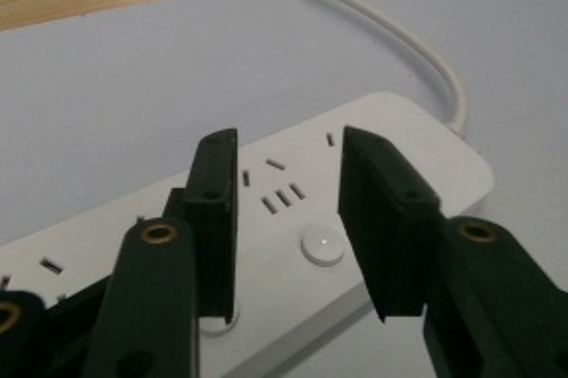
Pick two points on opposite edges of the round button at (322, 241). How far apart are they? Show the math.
Actual span ≈ 1.4 cm
Edge pixels: (322, 224), (322, 266)
Span in the image = 266 − 224 = 42 px
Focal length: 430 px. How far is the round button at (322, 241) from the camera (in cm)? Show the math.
Depth = focal length × actual span ÷ span in the image = 430 × 1.4 ÷ 42 = 14.3 cm
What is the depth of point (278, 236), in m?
0.14
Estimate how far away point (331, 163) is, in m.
0.17
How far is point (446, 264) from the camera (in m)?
0.07
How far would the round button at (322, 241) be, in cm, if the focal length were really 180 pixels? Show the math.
Depth = focal length × actual span ÷ span in the image = 180 × 1.4 ÷ 42 = 6.0 cm
